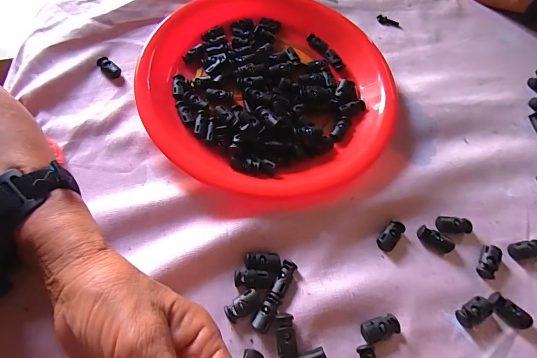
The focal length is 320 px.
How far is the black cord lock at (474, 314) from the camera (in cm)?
25.0
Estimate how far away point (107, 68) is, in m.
0.337
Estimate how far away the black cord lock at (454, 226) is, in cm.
28.3
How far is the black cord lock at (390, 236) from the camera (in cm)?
27.5
